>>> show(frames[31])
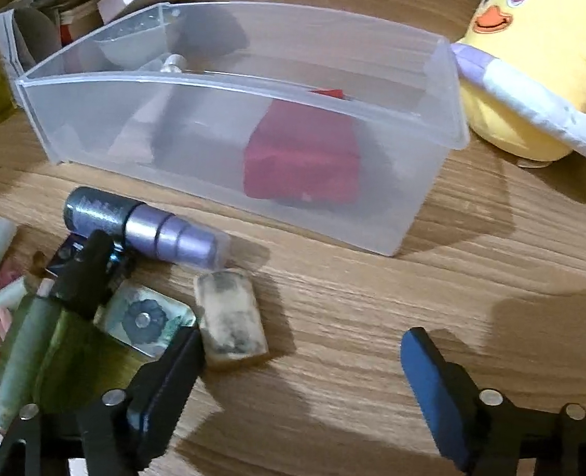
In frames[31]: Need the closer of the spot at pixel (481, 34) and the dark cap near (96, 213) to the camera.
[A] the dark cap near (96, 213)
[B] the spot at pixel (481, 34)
A
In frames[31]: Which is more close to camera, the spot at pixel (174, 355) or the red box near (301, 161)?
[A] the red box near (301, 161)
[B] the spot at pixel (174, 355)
B
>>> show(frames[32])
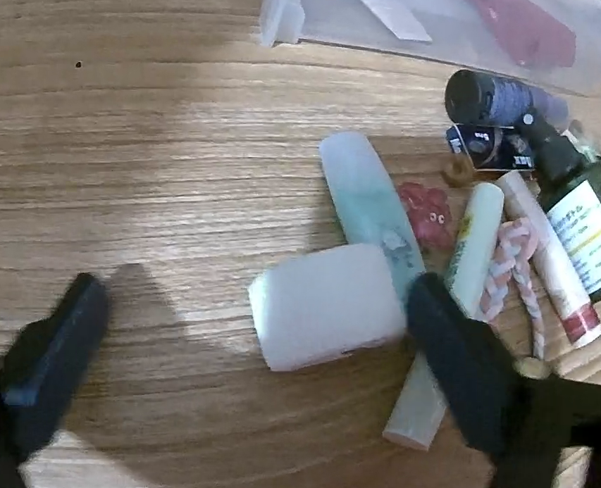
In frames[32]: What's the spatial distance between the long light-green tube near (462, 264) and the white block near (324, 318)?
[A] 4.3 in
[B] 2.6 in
B
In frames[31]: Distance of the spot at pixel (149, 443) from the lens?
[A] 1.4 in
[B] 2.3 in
B
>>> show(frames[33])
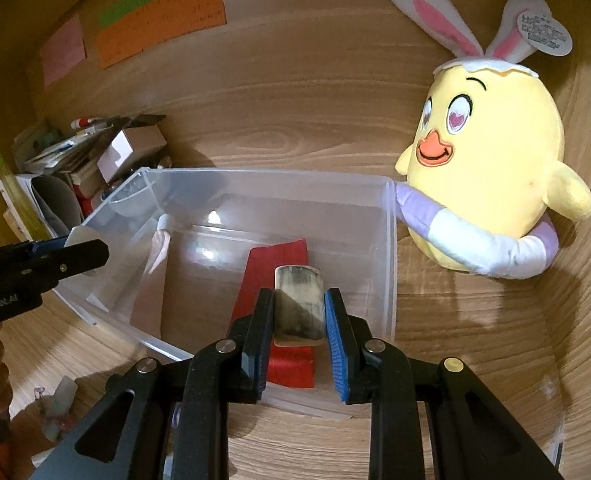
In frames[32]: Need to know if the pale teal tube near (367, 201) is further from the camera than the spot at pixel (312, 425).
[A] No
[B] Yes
B
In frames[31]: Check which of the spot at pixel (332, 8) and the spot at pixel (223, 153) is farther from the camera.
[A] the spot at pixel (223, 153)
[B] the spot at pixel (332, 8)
B
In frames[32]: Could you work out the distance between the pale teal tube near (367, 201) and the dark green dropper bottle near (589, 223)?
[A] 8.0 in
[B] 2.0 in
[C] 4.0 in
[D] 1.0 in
C
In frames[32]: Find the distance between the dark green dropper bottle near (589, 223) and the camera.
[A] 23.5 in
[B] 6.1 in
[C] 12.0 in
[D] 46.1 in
B
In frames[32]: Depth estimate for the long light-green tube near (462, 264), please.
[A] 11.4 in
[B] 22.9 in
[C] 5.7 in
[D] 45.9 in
C
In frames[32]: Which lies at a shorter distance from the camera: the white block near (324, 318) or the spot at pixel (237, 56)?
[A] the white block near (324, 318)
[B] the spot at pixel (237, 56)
A
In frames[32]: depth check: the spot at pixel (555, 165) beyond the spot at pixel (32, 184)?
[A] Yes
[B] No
A
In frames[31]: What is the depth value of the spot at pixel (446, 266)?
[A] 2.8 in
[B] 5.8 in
B
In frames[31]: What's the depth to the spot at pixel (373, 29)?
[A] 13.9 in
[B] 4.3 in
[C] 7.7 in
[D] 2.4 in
C
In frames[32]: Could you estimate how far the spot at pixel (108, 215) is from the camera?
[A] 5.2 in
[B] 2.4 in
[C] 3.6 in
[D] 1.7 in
A
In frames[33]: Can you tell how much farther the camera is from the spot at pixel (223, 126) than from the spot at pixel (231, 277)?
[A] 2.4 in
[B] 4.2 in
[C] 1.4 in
A
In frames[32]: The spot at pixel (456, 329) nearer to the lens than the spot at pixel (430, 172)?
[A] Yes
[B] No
A
